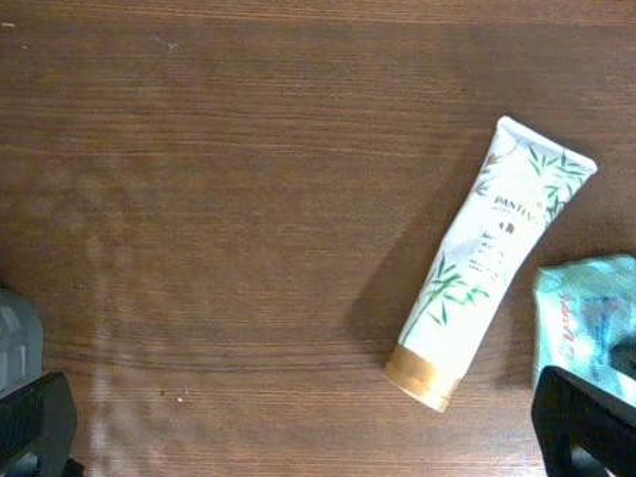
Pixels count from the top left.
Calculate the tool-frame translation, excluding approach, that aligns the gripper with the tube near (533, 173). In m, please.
right 0.163m, down 0.037m
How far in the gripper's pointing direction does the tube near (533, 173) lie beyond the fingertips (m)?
approx. 0.249m
